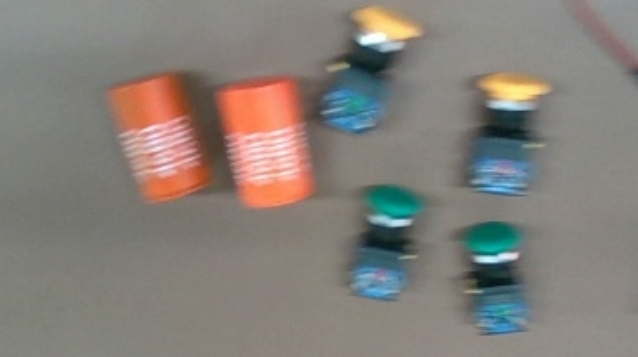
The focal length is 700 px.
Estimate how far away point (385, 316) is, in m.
0.541
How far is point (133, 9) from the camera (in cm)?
46.3
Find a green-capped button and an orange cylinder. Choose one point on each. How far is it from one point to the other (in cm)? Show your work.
Green-capped button: at (490, 238), depth ≈ 48.8 cm
Orange cylinder: at (267, 149), depth ≈ 45.2 cm
Difference in the image plane ≈ 16.3 cm
Depth difference = 48.8 - 45.2 = 3.6 cm
Straight-line distance = sqrt(difference in the image plane^2 + depth difference^2) = sqrt(16.3^2 + 3.6^2) = 16.7 cm
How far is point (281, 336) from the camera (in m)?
0.549
